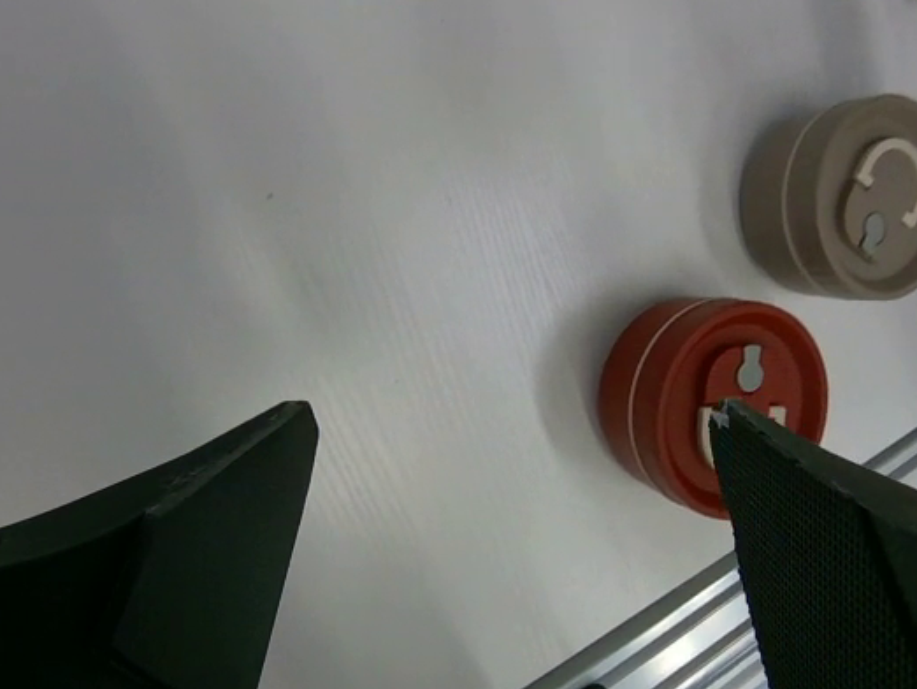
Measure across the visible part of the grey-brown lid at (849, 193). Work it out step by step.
Physical size ≈ 10.6 cm
Opposite edges: (849, 102), (849, 297)
Size in pixels = 297 - 102 = 195 px
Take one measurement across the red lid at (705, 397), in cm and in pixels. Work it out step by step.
Physical size ≈ 12.0 cm
Opposite edges: (624, 466), (797, 320)
Size in pixels = √((797 - 624)² + (466 - 320)²) = 226 px
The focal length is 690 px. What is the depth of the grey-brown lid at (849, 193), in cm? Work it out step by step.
Distance = focal length · physical size / size in pixels = 690 · 10.6 / 195 = 37.5 cm
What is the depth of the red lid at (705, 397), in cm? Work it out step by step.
Distance = focal length · physical size / size in pixels = 690 · 12.0 / 226 = 36.6 cm
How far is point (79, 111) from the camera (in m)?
0.28
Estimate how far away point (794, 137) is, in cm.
38.6
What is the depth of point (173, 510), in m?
0.09
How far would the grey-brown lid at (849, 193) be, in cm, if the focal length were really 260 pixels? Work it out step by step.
Distance = focal length · physical size / size in pixels = 260 · 10.6 / 195 = 14.1 cm
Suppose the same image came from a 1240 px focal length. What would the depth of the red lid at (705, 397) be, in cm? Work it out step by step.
Distance = focal length · physical size / size in pixels = 1240 · 12.0 / 226 = 65.8 cm
